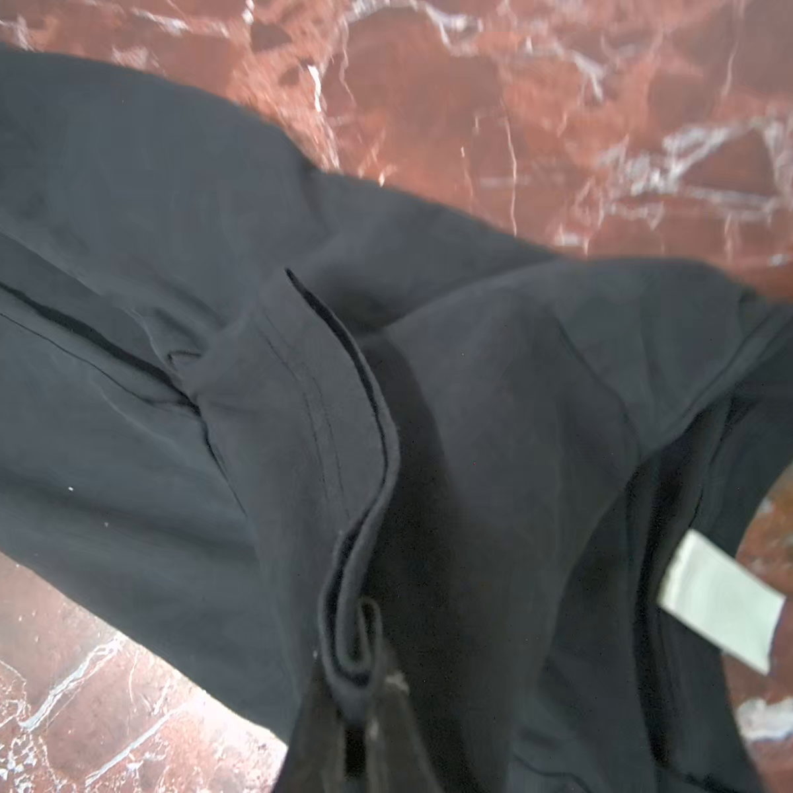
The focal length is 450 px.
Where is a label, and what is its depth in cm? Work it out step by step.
Position in the image: (715, 596)
Edges: (703, 636), (749, 572)
Apparent size = sqrt((749 - 703)^2 + (636 - 572)^2) = 79 px
Physical size: about 3.2 cm
Distance = focal length * physical size / apparent size = 450 * 3.2 / 79 = 18.2 cm
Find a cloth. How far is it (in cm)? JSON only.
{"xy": [252, 422], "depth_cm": 18.6}
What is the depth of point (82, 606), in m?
0.220
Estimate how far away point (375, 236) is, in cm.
22.2
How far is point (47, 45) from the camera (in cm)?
29.4
